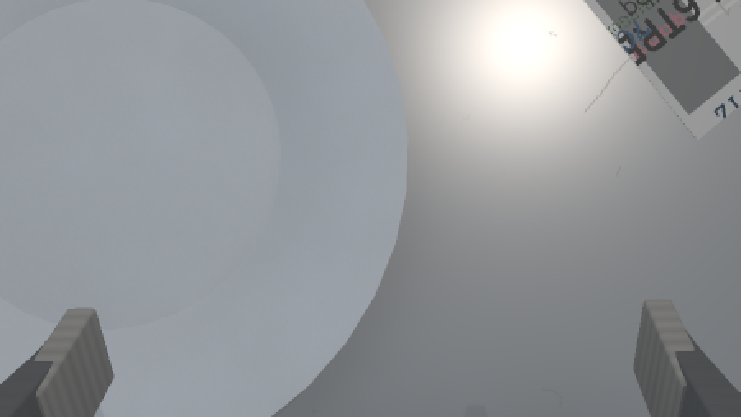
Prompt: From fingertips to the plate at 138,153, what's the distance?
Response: 11.7 cm

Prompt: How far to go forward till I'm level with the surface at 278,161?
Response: 8.9 cm

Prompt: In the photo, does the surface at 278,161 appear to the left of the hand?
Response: yes

